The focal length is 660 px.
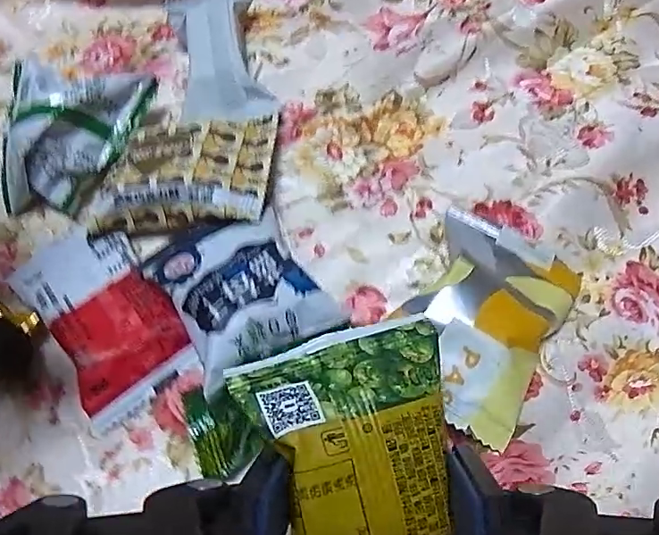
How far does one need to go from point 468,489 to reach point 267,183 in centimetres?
15.0

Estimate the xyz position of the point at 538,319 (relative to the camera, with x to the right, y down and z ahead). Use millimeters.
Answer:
(63, 15, 193)

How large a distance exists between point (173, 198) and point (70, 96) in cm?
6.4

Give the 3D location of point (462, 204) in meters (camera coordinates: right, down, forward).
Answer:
(0.046, -0.022, 0.226)

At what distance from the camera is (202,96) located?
0.249 meters

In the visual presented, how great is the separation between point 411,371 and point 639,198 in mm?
144

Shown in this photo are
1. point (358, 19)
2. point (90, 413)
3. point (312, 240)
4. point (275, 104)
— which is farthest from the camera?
point (358, 19)

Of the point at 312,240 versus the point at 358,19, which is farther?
the point at 358,19

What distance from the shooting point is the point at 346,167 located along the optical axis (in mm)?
246

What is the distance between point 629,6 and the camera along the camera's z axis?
0.258 m

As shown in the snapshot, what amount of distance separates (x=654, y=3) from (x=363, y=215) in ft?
0.556

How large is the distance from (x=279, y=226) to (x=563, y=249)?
3.89 inches

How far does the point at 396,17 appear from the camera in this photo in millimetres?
273

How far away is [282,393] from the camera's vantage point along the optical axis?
0.422 ft

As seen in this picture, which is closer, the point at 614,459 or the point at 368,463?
the point at 368,463

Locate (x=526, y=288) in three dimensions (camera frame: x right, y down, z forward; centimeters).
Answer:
(6.1, 0.6, 20.0)

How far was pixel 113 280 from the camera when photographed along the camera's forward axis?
0.717 ft

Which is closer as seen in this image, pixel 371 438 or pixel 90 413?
pixel 371 438

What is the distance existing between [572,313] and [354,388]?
0.109m

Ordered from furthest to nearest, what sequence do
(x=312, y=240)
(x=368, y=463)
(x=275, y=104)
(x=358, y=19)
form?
1. (x=358, y=19)
2. (x=275, y=104)
3. (x=312, y=240)
4. (x=368, y=463)

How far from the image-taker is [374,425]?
128mm

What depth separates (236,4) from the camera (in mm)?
276

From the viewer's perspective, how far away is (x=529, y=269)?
206mm
